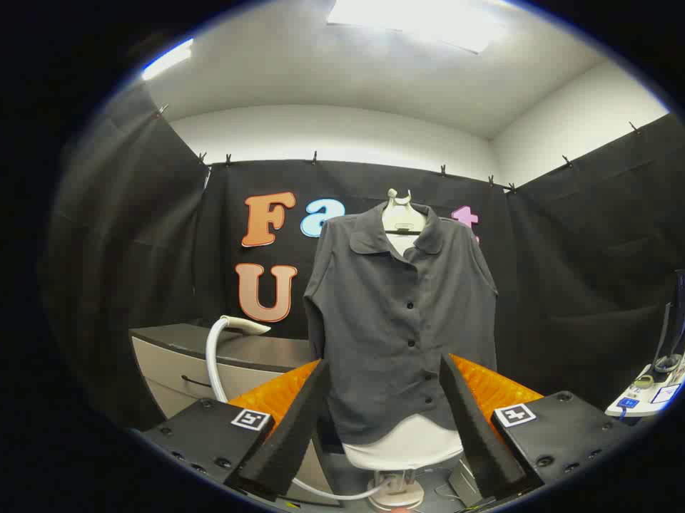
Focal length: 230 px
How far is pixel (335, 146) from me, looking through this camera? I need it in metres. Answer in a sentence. It's about 2.08 m away.
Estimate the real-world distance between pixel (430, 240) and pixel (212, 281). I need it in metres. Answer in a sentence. It's about 1.12 m.
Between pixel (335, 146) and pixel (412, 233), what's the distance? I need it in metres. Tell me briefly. Around 1.93 m, point to point.
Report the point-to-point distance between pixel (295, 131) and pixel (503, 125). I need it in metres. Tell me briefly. Straight line: 2.49 m.
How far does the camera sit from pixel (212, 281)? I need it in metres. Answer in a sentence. The camera is 1.13 m from pixel (212, 281).
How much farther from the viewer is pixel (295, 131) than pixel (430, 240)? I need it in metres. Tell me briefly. 1.56 m, approximately.
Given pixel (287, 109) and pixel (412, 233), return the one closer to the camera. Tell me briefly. Looks like pixel (412, 233).
